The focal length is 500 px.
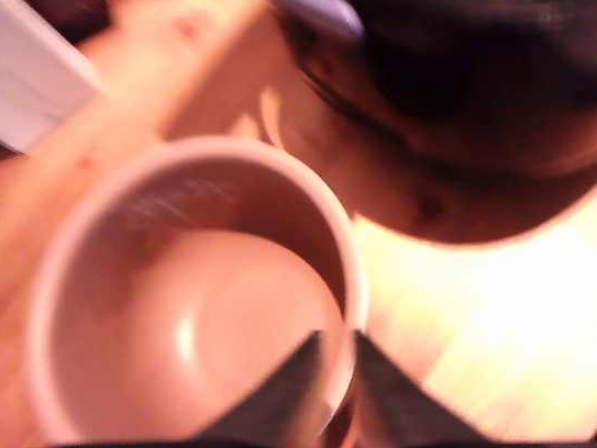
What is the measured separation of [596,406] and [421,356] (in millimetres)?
103

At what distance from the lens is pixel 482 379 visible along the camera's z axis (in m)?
0.308

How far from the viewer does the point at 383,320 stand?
1.126 ft

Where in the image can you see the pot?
[181,328]

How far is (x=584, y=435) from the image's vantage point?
0.278m

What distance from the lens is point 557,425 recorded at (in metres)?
0.285

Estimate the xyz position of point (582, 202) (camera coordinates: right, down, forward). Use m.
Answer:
(0.186, -0.014, 0.322)

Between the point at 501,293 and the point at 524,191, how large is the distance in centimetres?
7.2

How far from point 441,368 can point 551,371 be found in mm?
65

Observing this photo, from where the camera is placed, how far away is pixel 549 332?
0.304 meters

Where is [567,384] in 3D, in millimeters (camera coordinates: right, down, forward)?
(160, 96, 290)

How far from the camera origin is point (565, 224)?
1.056 feet

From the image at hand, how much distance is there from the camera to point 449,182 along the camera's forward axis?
13.76 inches

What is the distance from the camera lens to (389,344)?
0.331m

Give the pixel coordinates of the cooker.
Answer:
(477, 65)

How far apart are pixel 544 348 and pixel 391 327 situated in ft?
0.313
